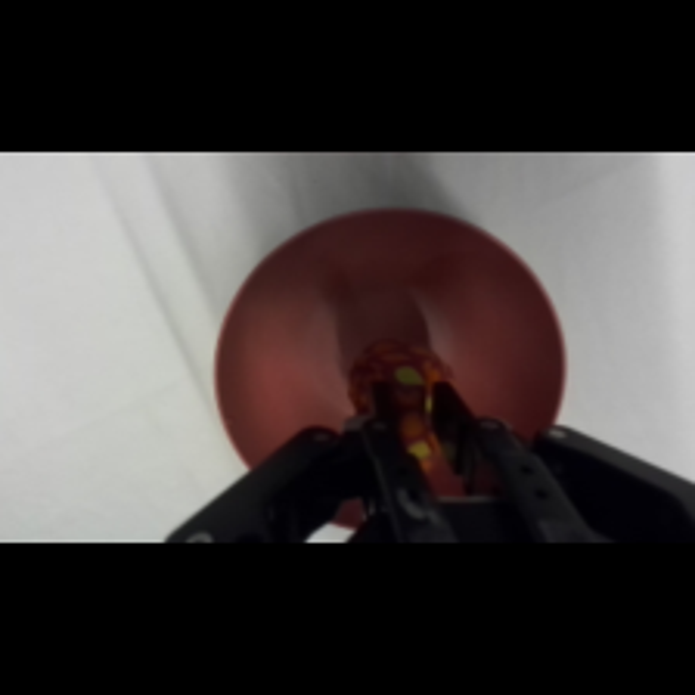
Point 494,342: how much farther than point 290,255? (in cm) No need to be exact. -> 3
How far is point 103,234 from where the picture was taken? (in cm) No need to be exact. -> 23
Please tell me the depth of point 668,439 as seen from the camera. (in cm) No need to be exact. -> 25
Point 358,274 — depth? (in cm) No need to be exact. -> 23
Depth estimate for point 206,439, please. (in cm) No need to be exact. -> 27
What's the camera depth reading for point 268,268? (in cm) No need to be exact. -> 18
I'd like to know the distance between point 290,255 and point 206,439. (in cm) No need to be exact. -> 15
